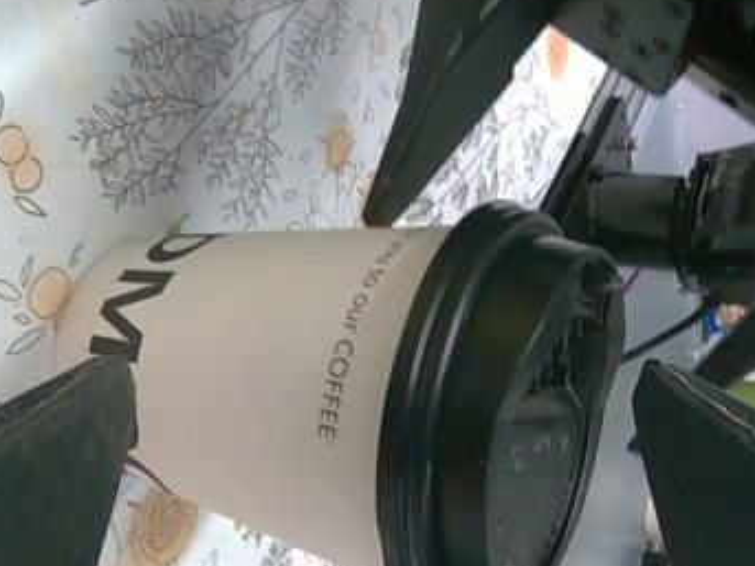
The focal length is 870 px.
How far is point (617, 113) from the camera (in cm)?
60.8
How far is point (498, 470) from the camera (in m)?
0.153
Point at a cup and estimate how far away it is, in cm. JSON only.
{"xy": [381, 397], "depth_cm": 15.6}
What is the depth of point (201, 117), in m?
0.251
